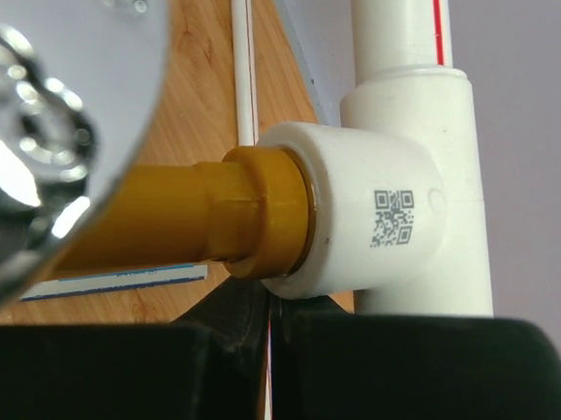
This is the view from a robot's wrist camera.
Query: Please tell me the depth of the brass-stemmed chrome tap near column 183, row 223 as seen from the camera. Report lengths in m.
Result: 0.071 metres
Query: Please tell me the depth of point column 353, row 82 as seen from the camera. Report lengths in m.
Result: 0.584 metres
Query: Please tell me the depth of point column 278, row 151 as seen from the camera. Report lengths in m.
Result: 0.082 metres
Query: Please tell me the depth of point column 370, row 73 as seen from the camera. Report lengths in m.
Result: 0.102 metres
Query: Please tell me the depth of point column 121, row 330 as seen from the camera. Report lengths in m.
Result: 0.034 metres
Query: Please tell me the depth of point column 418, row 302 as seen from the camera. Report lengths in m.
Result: 0.091 metres
